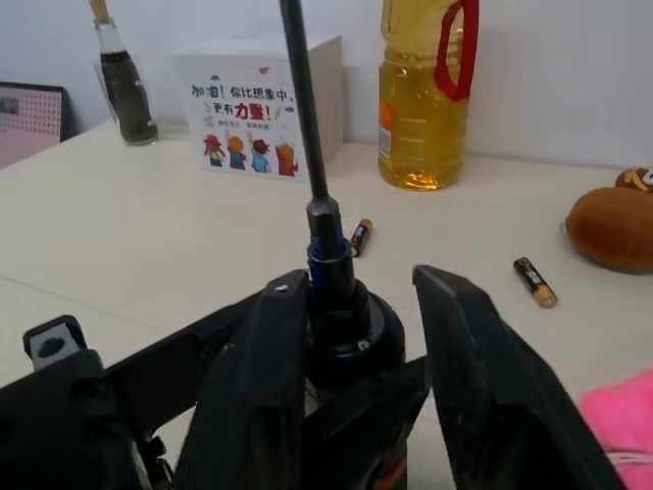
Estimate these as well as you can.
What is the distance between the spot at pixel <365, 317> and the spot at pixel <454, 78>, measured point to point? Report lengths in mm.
Approximately 372 mm
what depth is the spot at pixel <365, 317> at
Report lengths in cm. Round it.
Approximately 10 cm
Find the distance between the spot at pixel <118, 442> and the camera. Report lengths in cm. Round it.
Approximately 8 cm
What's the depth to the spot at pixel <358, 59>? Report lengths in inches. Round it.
Approximately 20 in
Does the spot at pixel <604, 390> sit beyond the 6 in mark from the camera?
Yes
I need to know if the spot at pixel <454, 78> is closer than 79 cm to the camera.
Yes
